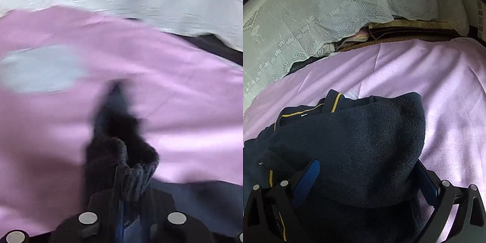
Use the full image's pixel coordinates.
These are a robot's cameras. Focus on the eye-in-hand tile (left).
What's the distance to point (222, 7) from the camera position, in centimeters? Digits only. 54
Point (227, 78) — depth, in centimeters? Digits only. 47
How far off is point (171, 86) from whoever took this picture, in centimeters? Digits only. 40
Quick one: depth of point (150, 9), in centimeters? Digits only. 60
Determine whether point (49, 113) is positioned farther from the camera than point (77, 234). yes
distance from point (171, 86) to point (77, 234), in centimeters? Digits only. 36
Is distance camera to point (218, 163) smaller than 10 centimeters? no
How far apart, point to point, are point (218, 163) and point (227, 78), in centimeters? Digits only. 27
